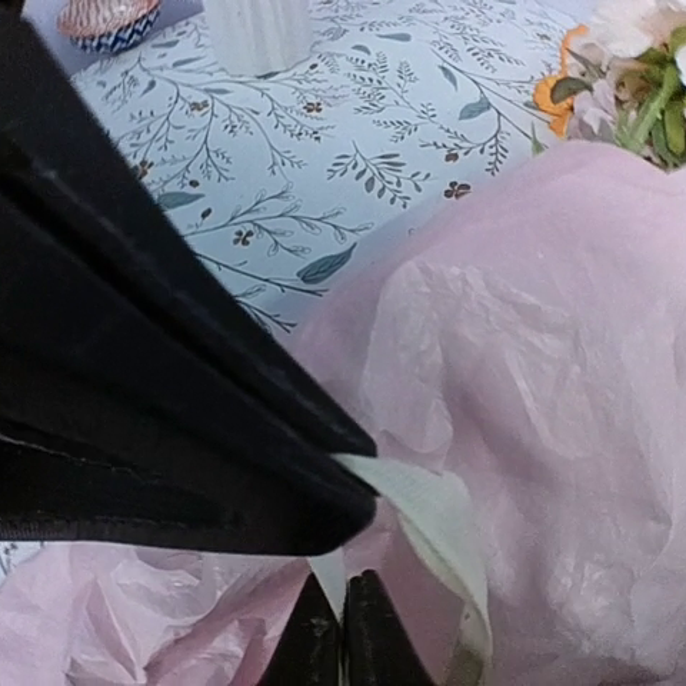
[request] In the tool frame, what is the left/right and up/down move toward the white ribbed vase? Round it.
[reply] Left: 2 in, up: 6 in.
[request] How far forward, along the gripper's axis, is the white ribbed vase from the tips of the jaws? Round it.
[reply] 13 in.
